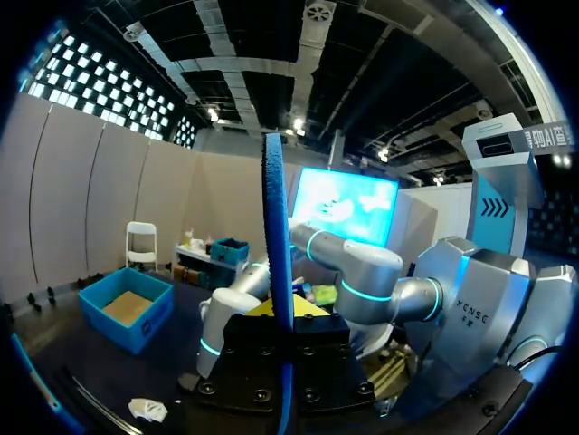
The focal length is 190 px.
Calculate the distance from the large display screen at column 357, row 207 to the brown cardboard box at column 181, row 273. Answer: 1925 millimetres
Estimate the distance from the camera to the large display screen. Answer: 1771 millimetres
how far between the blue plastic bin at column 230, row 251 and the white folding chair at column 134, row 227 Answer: 1439 millimetres
